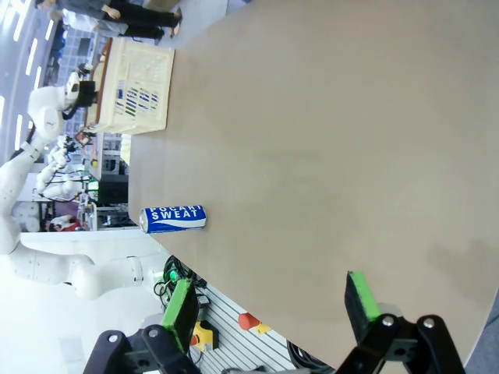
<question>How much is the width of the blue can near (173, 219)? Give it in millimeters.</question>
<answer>The blue can near (173, 219): about 45 mm.</answer>
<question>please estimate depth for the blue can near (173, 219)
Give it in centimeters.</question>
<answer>Roughly 50.6 cm.</answer>
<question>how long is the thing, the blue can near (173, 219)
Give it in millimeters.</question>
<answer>Somewhere around 126 mm.</answer>
